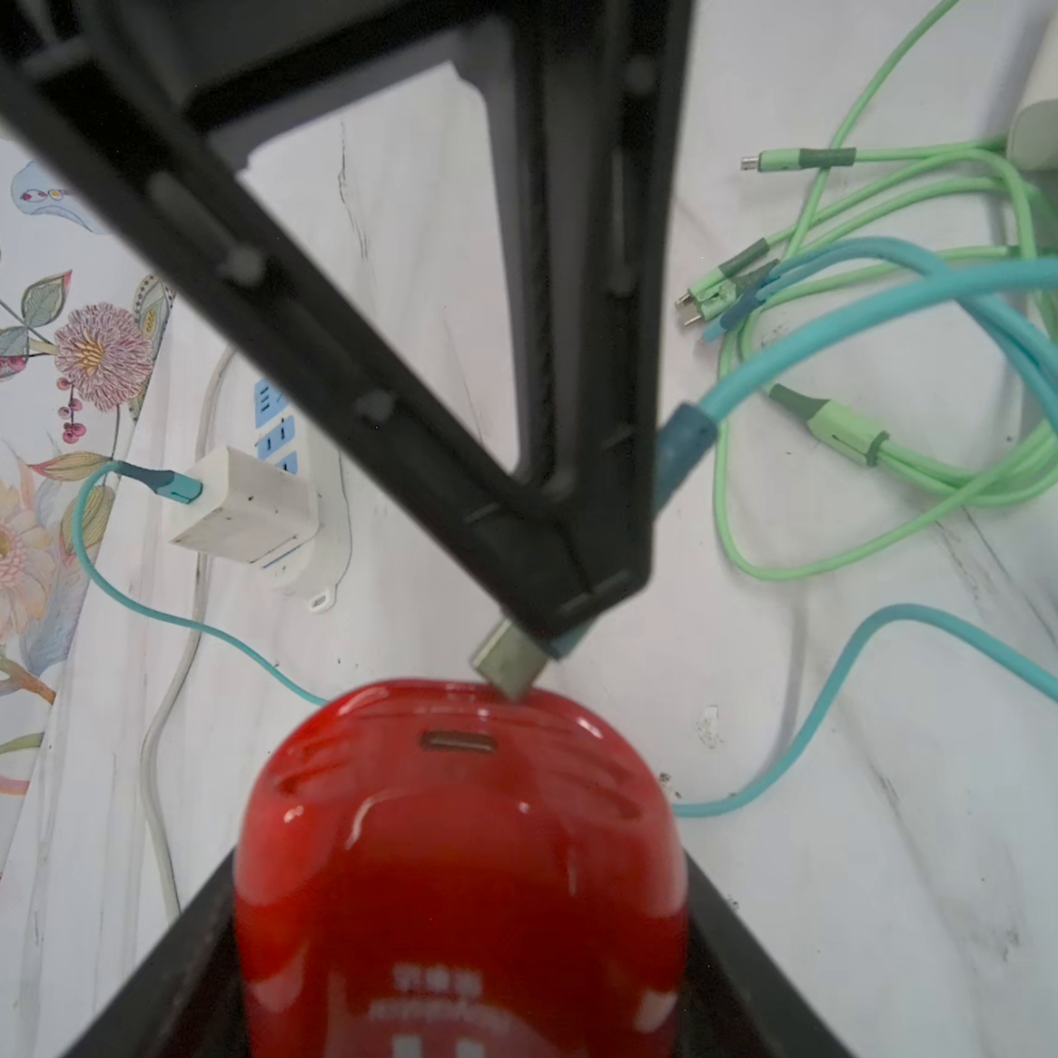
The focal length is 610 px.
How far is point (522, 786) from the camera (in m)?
0.068
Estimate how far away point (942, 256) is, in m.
0.204
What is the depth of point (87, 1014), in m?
0.381
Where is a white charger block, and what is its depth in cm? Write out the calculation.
Pixel: (249, 516)
Endpoints: (226, 558), (262, 462)
Apparent size = sqrt((262 - 226)^2 + (558 - 462)^2) = 103 px
Actual size ≈ 5.3 cm
Distance from the camera = focal length * actual size / apparent size = 610 * 5.3 / 103 = 31.4 cm
